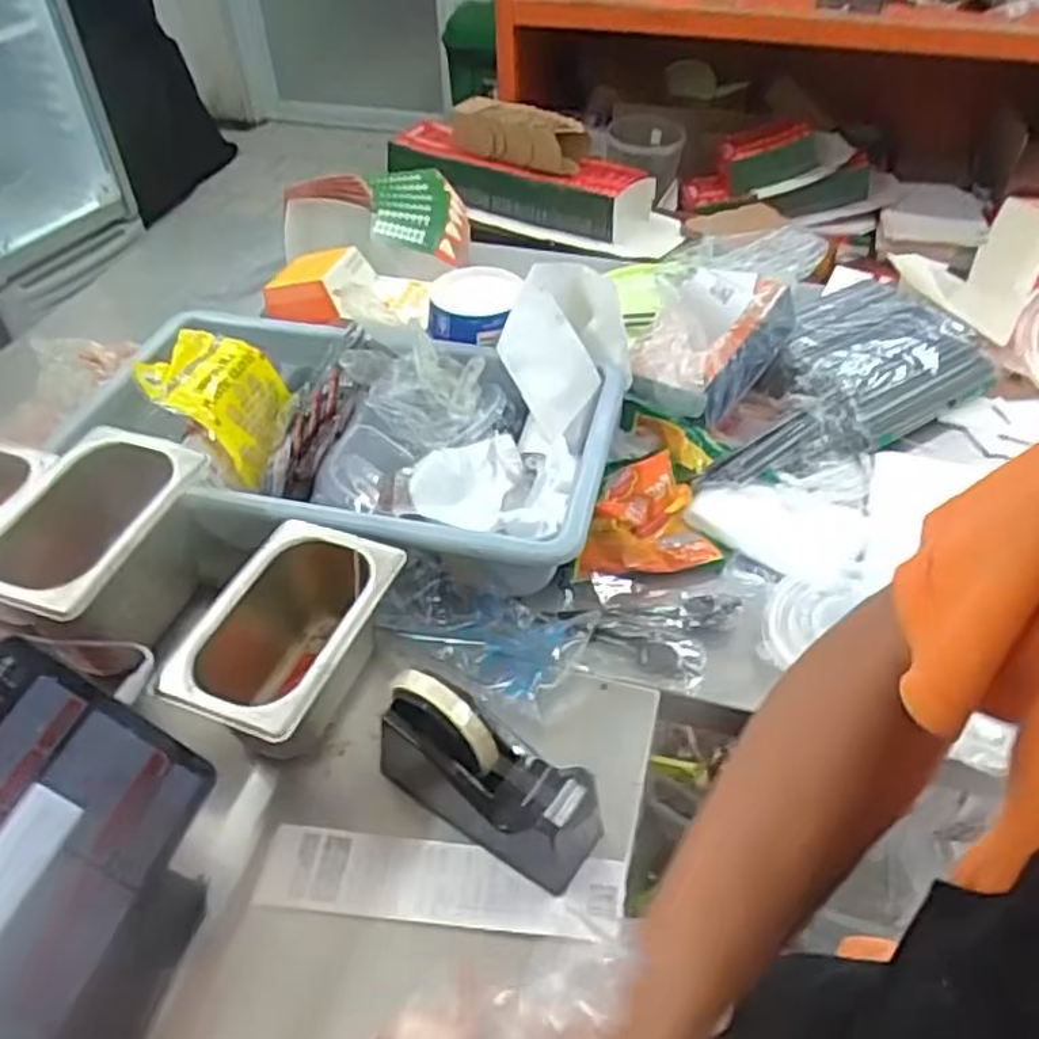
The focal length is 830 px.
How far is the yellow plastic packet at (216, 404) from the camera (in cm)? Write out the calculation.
Edges: (134, 364), (260, 487)
Actual size ≈ 16.7 cm
Size in the image = sqrt((260 - 134)^2 + (487 - 364)^2) = 176 px
Depth = focal length * actual size / size in the image = 830 * 16.7 / 176 = 78.8 cm
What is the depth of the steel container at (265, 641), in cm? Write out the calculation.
Edges: (379, 542), (252, 753)
Actual size ≈ 18.6 cm
Size in the image = sqrt((379 - 252)^2 + (753 - 542)^2) = 246 px
Depth = focal length * actual size / size in the image = 830 * 18.6 / 246 = 62.8 cm
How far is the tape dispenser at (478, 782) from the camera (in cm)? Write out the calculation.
Edges: (384, 711), (594, 849)
Actual size ≈ 16.7 cm
Size in the image = sqrt((594 - 384)^2 + (849 - 711)^2) = 251 px
Depth = focal length * actual size / size in the image = 830 * 16.7 / 251 = 55.2 cm
